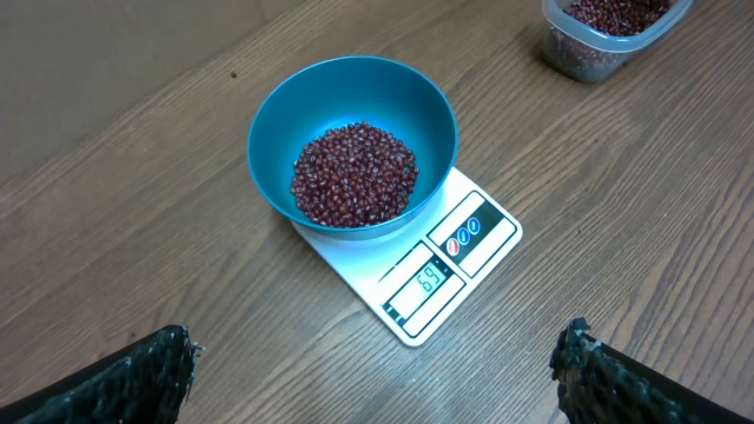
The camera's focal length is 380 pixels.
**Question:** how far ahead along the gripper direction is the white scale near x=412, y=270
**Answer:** Approximately 20.9 centimetres.

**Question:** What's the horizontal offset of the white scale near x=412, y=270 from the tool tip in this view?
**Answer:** Looks like 3.0 centimetres right.

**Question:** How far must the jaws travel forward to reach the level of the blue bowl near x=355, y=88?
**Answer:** About 30.4 centimetres along the axis.

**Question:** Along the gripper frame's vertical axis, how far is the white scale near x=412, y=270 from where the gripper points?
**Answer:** The TCP, moving up or down in the end effector's frame to center on the white scale near x=412, y=270, needs to go 12.1 centimetres down.

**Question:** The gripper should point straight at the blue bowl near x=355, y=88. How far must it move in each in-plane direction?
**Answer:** The offset is 2.2 centimetres left and 1.9 centimetres up.

